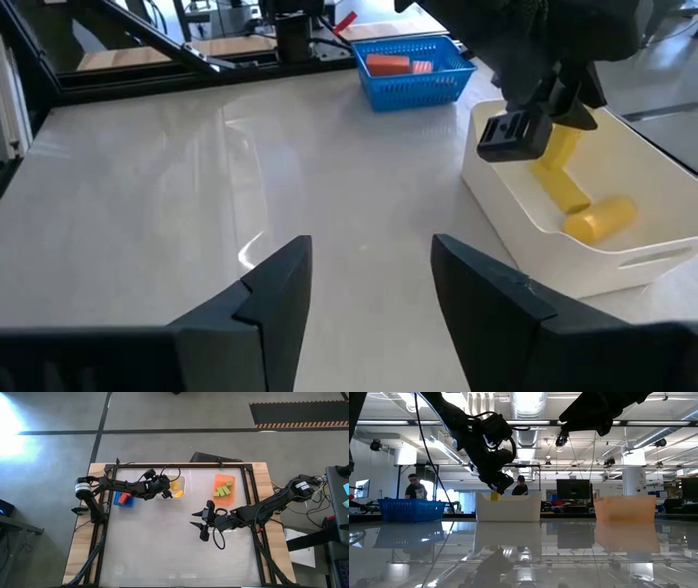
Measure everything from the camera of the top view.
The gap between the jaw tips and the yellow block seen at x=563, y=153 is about 33.9 cm.
